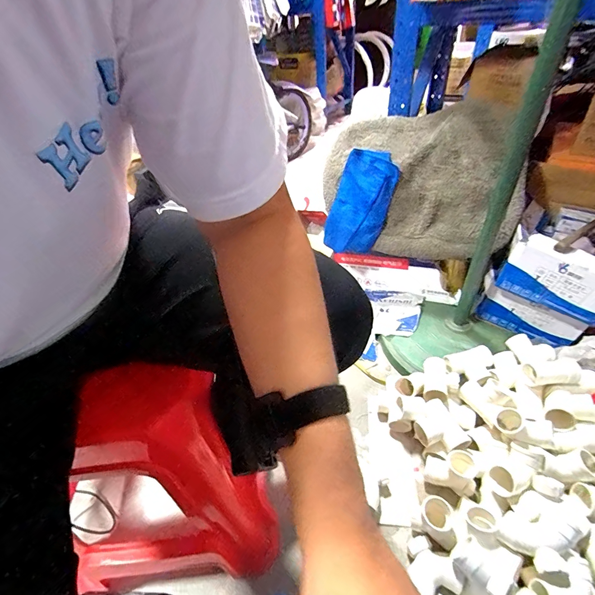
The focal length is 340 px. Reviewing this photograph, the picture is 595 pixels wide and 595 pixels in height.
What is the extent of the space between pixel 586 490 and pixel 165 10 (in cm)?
91.0

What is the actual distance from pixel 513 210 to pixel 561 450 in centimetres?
55.7

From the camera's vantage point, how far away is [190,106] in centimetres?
19.8

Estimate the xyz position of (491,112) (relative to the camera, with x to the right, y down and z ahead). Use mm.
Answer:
(538, -513, 939)

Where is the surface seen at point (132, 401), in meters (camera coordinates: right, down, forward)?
(-0.197, 0.123, 0.403)

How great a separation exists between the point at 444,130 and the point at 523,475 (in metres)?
0.834

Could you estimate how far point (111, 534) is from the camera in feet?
2.280

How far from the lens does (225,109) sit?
0.207m

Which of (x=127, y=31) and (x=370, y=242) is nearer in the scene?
(x=127, y=31)

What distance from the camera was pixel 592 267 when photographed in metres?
0.758

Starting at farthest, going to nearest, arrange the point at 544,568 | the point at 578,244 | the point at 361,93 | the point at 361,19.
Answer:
the point at 361,93, the point at 361,19, the point at 578,244, the point at 544,568

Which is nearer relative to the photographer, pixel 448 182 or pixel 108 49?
pixel 108 49

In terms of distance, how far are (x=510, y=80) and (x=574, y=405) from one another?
852mm

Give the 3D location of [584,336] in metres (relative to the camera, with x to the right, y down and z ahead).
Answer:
(0.714, 0.096, 0.841)

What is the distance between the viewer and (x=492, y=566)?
569mm

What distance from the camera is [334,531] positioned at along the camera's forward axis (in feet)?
0.635

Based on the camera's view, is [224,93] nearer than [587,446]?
Yes

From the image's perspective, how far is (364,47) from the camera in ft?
7.610

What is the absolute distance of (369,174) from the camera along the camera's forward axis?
0.948 m

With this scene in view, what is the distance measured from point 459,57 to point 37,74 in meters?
2.304

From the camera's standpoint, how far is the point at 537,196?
1.083 m

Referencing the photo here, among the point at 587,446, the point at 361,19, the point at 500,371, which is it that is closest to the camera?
the point at 587,446

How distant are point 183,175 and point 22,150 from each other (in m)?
0.086
